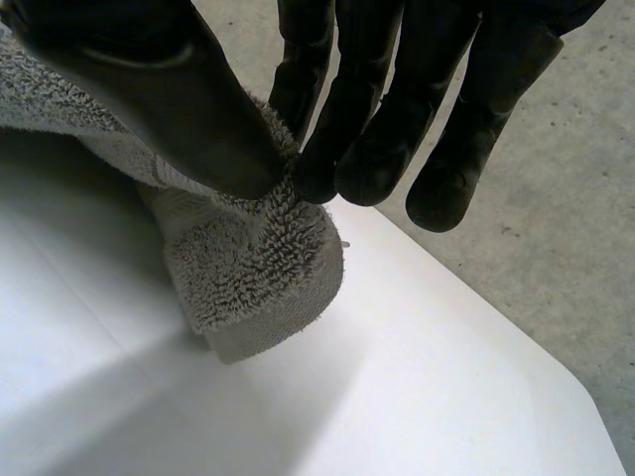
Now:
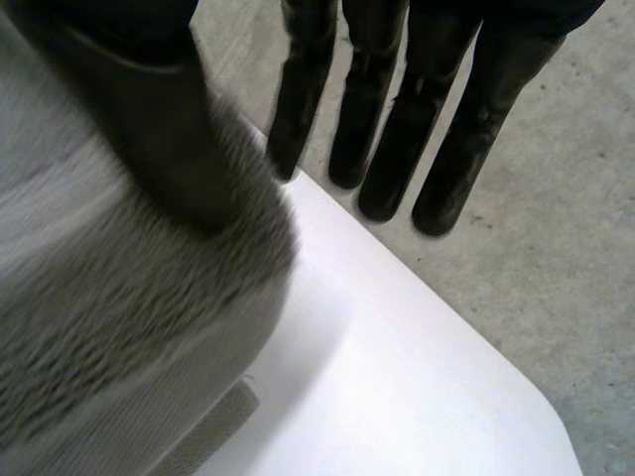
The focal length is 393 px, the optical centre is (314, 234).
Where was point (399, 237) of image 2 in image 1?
[442, 247]
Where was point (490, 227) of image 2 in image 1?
[518, 236]
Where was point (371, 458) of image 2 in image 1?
[443, 379]
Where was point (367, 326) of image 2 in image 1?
[427, 307]
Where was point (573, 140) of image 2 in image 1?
[581, 163]
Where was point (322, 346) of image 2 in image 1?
[401, 315]
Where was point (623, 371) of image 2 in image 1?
out of view
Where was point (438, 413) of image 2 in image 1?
[484, 366]
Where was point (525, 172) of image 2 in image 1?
[543, 190]
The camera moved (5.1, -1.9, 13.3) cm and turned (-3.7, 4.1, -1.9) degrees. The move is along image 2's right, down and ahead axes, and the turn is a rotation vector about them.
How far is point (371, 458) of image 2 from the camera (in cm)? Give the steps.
In image 1: (443, 379)
Lens distortion: small
Without the rotation = (443, 379) rotated by (3.7, -4.1, 1.9) degrees = (406, 352)
Shift in y = 352 - 458 = -106 px
Pixels from centre = 352 - 234 = 118 px
Depth = (focal length × move down - pixels from centre × move ahead) / shift = (393 × (-1.9) - 118 × 13.3) / (-106) = (-746.7 - 1569.4) / (-106) = -2316.1 / (-106) = 21.8 cm
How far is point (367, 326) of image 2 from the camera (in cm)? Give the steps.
In image 1: (427, 307)
Lens distortion: small
Without the rotation = (427, 307) rotated by (3.7, -4.1, 1.9) degrees = (394, 283)
Shift in y = 283 - 326 = -43 px
Pixels from centre = 283 - 234 = 49 px
Depth = (focal length × move down - pixels from centre × move ahead) / shift = (393 × (-1.9) - 49 × 13.3) / (-43) = (-746.7 - 651.7) / (-43) = -1398.4 / (-43) = 32.5 cm
